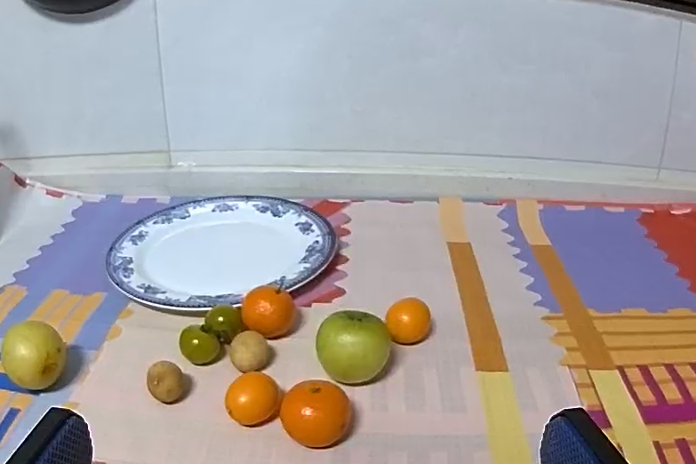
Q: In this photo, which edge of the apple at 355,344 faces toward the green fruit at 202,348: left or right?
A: left
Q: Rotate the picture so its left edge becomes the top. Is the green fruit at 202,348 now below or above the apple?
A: above
